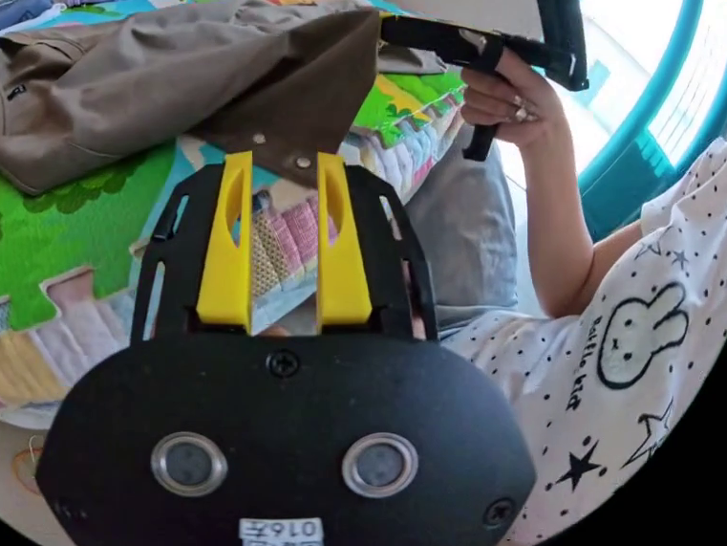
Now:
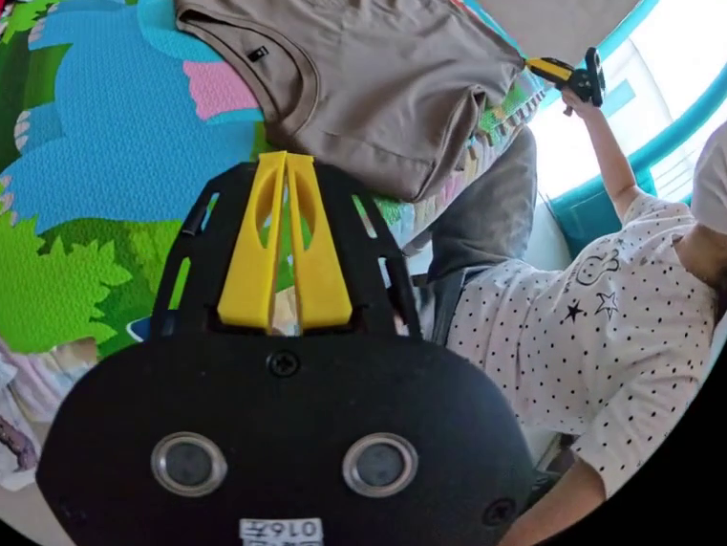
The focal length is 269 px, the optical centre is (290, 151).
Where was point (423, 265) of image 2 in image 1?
hidden
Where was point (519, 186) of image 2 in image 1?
[476, 198]
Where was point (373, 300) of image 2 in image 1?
on the gripper
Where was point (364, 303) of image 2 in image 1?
on the gripper
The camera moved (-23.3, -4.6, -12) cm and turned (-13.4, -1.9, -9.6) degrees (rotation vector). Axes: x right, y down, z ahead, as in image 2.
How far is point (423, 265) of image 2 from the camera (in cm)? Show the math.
In image 1: hidden, so can't triangulate
Depth by eye ≈ 87.2 cm
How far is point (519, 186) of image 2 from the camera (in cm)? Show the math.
In image 1: (476, 198)
Lens distortion: too large to triangulate
Depth by eye ≈ 49.9 cm
